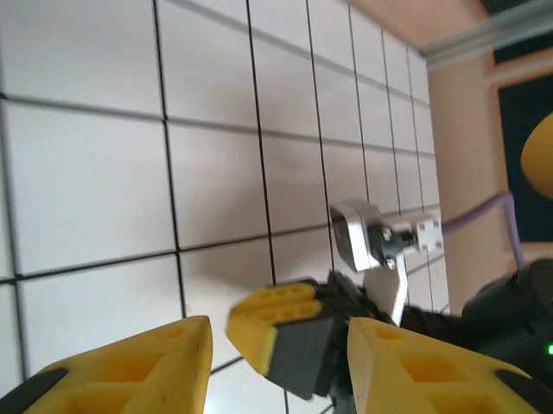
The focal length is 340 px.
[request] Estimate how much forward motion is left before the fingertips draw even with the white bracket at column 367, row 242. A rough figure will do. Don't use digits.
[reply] eleven centimetres
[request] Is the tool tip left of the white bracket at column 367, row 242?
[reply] yes
